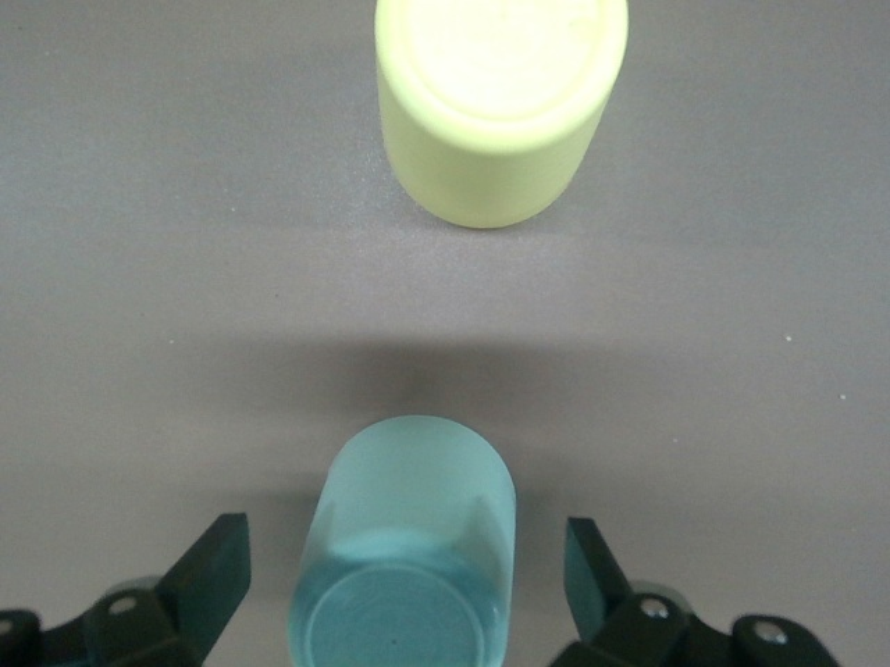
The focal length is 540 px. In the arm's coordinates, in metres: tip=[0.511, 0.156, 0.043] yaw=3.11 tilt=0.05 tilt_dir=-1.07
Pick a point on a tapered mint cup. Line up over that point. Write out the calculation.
Tapered mint cup: at (406, 548)
Spot straight below the gripper: (413, 531)
Error right in the picture: about 0.002 m
Error up in the picture: about 0.011 m, after correcting for the viewing angle (in raw pixels, the point is below the landing spot)
Picture right, in the arm's axes = (cos(yaw), sin(yaw)) = (cos(3.11), sin(3.11)) = (-1.000, 0.032)
Picture up, in the arm's axes = (-sin(yaw), cos(yaw)) = (-0.032, -1.000)
Move = error right * picture right + error up * picture up = 0.002 * (-1.000, 0.032) + 0.011 * (-0.032, -1.000) = (-0.002, -0.011) m
New position = tip + move = (0.511, 0.156) + (-0.002, -0.011) = (0.509, 0.145) m
Distance to move = sqrt((-0.002)^2 + (-0.011)^2) = 0.011 m
Already lined up (within 0.02 m)? 0.011 < 0.02, so yes
